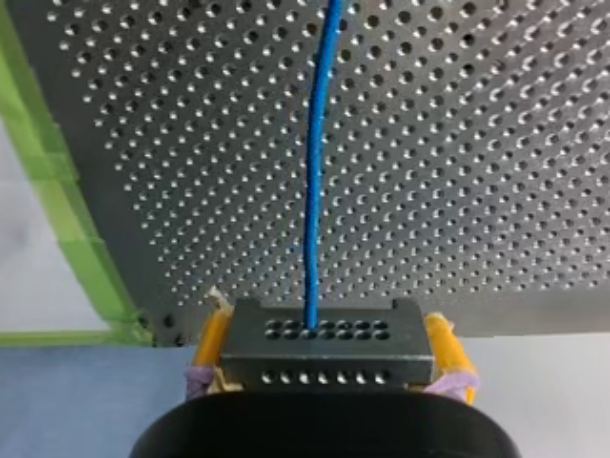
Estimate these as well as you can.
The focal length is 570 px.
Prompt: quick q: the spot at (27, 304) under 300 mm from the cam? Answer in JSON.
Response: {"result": false}

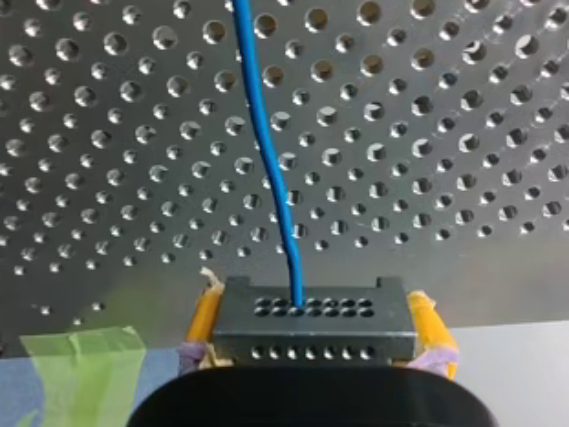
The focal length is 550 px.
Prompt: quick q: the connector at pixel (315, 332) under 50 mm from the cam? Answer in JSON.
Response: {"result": false}

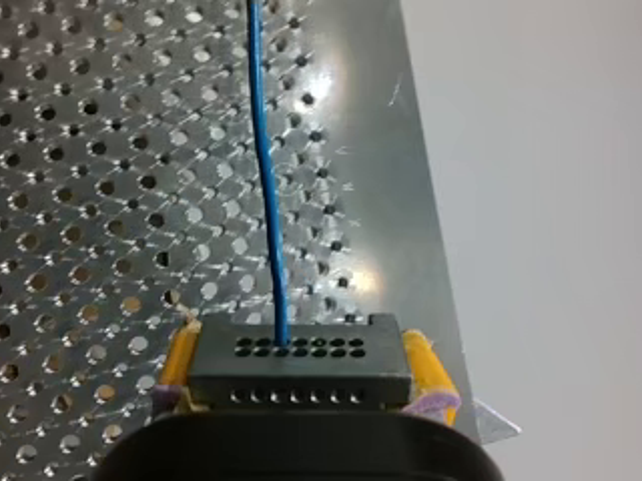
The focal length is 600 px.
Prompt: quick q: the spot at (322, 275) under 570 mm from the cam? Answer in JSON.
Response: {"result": true}

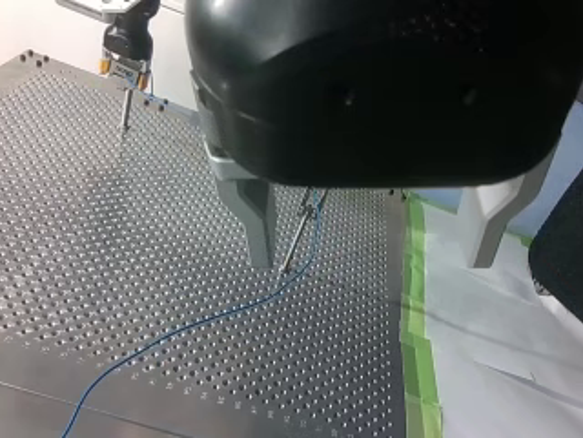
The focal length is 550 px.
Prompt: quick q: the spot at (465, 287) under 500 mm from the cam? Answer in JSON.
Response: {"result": false}

